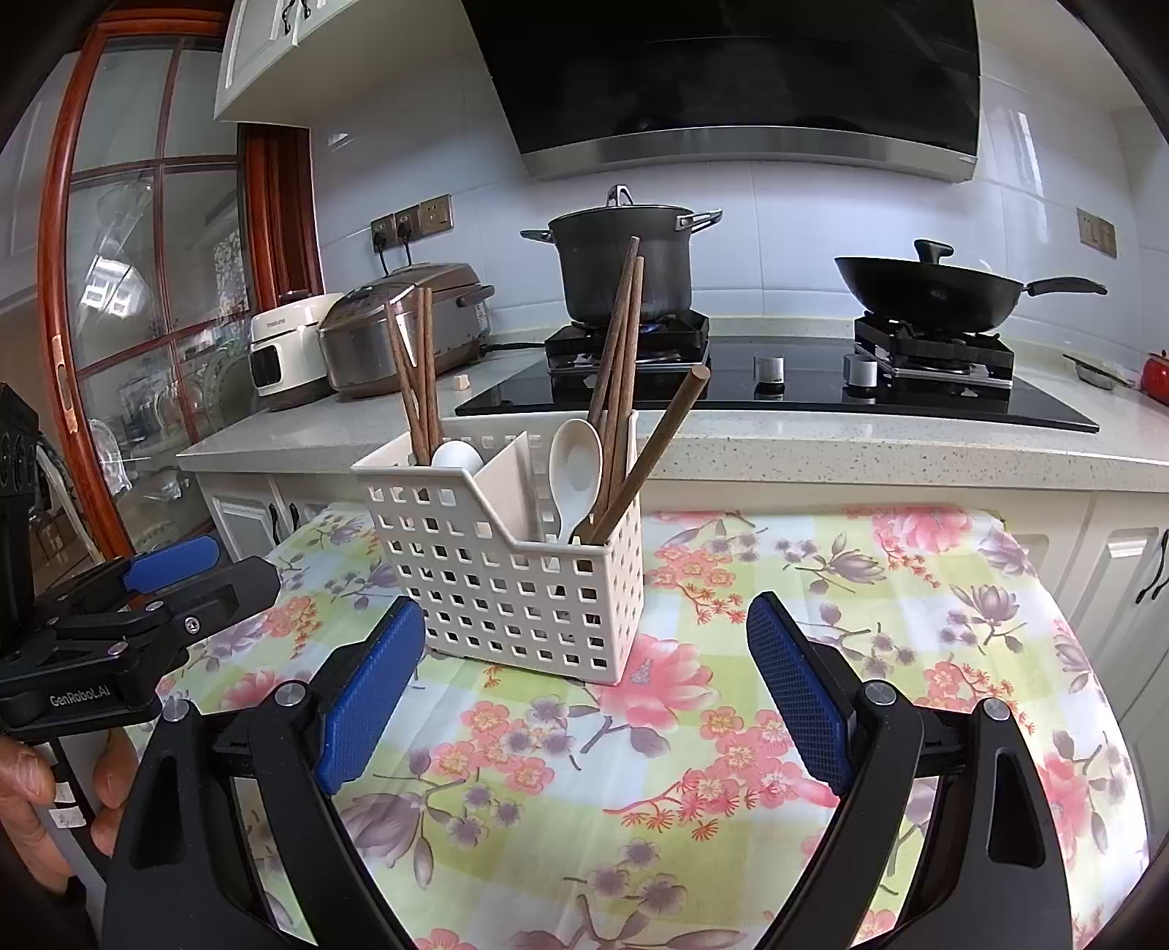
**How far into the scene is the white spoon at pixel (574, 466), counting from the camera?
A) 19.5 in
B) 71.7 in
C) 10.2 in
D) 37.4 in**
C

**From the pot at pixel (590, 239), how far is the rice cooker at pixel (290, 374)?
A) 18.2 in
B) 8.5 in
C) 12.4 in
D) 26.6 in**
D

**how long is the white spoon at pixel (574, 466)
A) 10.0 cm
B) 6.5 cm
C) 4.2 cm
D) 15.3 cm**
B

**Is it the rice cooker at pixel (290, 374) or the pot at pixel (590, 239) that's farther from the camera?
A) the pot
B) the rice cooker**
B

